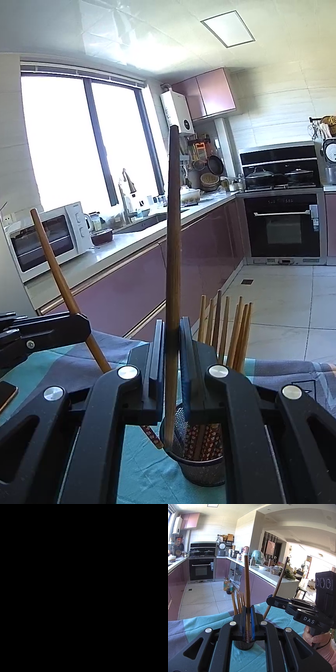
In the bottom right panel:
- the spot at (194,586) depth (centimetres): 180.0
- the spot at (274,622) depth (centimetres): 39.1
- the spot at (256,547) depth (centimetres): 179.6
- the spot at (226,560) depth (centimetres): 218.7
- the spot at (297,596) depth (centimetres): 289.4
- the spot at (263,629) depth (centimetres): 7.3
